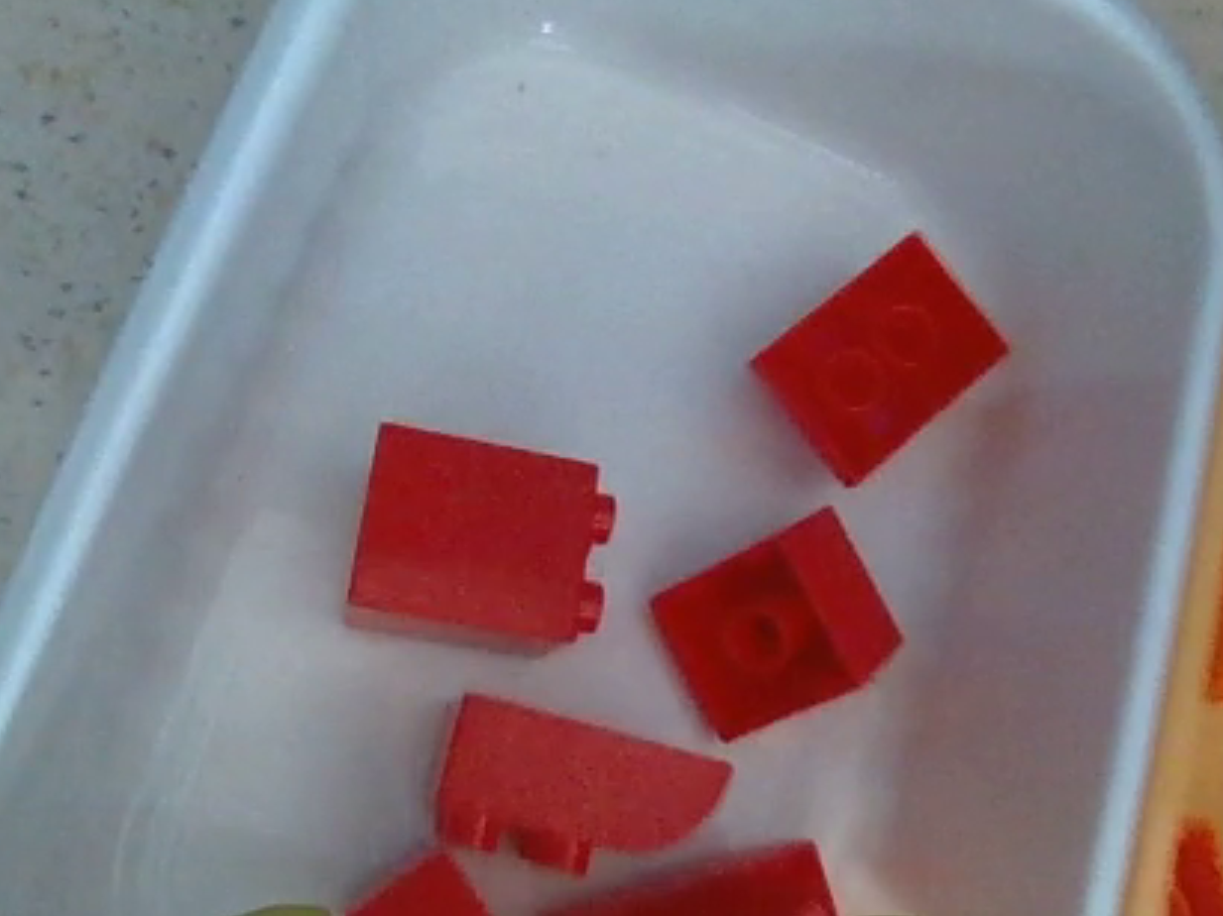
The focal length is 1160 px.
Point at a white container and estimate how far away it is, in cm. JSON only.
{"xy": [587, 105], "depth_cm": 24.2}
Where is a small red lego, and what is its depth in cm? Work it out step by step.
Pixel: (480, 530)
Endpoints: (361, 520), (586, 563)
Apparent size = √((586 − 361)² + (563 − 520)²) = 229 px
Real size ≈ 3.9 cm
Distance from the camera = focal length × real size ÷ apparent size = 1160 × 3.9 ÷ 229 = 19.8 cm
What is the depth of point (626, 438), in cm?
23.5
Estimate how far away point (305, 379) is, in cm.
22.4
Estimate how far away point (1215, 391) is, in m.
0.194
